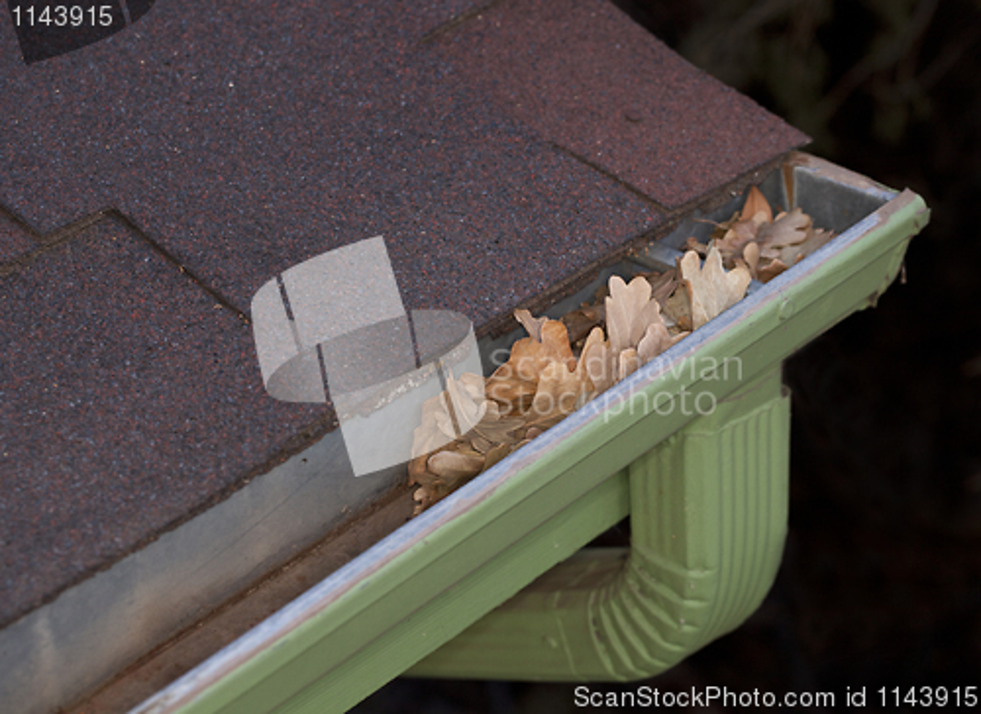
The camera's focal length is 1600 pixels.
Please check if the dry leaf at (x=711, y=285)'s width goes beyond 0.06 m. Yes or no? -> No.
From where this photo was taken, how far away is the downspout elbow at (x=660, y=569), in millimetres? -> Along the camera's viewing axis, the downspout elbow at (x=660, y=569) is 934 mm out.
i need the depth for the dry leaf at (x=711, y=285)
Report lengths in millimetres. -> The distance between the lens and the dry leaf at (x=711, y=285) is 840 mm.
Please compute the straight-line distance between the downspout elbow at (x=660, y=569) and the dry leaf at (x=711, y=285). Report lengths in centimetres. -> The Euclidean distance from the downspout elbow at (x=660, y=569) to the dry leaf at (x=711, y=285) measures 18.8 cm.
